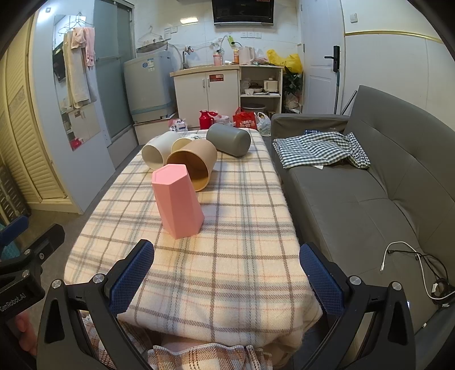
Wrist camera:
With respect to the white cup located at (157, 148), the checked cloth located at (231, 284) is positioned to the right in the frame.
the on-screen vertical direction for getting the pink hexagonal cup located at (179, 207) to the checked cloth located at (231, 284) is down
Shifting the checked cloth located at (231, 284) onto where the tan cup located at (199, 154) is means going, along the camera's axes, 5.3 centimetres to the left, 17.6 centimetres up and 10.4 centimetres forward.
the white cup located at (157, 148) is the destination; in depth from the camera, the checked cloth located at (231, 284) goes farther
the on-screen vertical direction for getting the pink hexagonal cup located at (179, 207) to the white cup located at (157, 148) is up
the depth move for the pink hexagonal cup located at (179, 207) to reach the white cup located at (157, 148), relative to the camera, is farther
